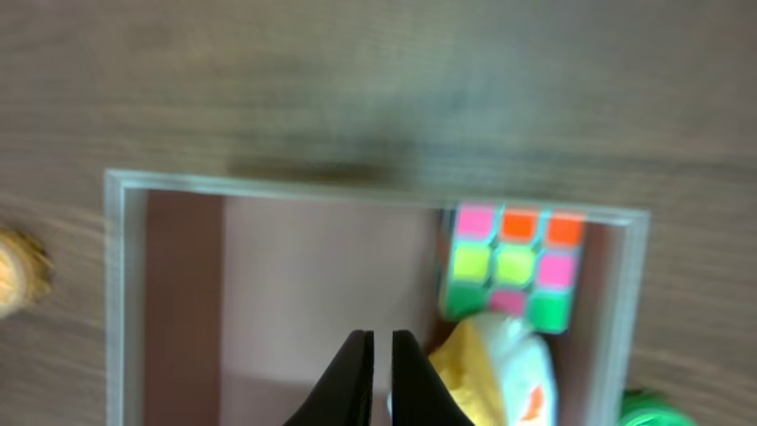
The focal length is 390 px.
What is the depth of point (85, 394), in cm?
25.3
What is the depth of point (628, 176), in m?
0.22
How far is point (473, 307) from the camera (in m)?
0.17
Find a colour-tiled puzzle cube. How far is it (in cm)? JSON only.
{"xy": [511, 256], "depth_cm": 16.6}
